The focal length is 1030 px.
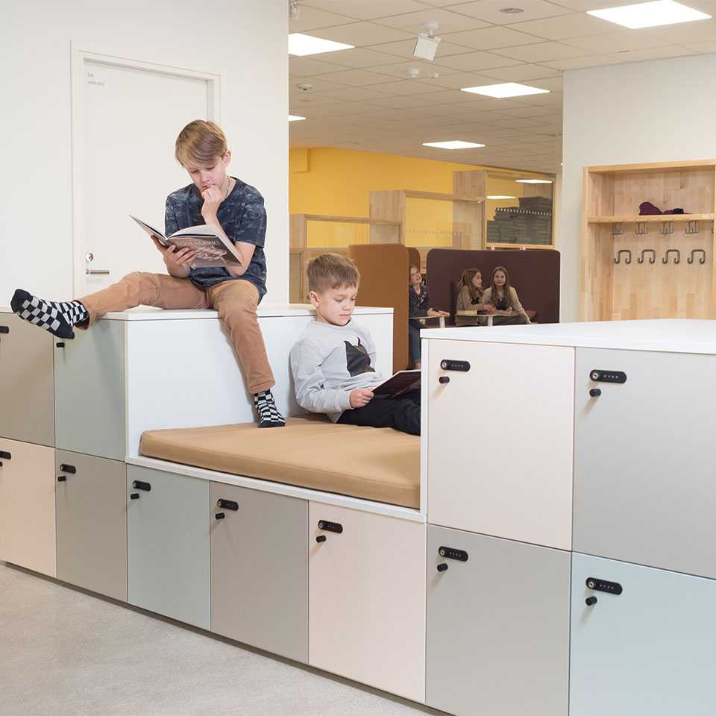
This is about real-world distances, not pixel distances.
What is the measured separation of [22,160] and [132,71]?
2.51 feet

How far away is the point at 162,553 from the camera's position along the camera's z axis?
10.4 feet

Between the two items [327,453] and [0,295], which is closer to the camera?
[327,453]

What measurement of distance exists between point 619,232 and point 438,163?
816 centimetres

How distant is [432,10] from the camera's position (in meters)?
6.44

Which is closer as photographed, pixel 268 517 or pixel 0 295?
pixel 268 517

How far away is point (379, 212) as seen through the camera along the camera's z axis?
11914 mm

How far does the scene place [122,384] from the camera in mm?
3232

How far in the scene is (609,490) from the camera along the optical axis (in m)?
2.13

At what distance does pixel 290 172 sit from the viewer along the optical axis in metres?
15.3

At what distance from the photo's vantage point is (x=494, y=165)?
15.3 metres

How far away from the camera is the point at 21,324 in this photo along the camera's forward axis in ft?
11.8

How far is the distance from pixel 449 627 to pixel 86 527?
4.96 ft

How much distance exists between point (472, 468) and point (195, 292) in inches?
63.0

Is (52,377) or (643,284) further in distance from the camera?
(643,284)

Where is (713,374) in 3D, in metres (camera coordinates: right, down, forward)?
(0.68, 0.03, 1.97)

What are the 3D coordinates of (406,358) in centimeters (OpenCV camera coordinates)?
(42, 0, 892)

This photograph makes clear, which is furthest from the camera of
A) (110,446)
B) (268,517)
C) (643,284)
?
(643,284)

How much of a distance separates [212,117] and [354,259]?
12.5 ft

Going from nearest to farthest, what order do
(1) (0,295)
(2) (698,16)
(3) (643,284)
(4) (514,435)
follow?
(4) (514,435)
(1) (0,295)
(2) (698,16)
(3) (643,284)

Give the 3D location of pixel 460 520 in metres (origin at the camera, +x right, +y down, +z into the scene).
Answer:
(0.24, 0.38, 2.39)

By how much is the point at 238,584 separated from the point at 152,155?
2.73m

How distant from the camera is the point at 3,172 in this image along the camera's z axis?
4.42 meters
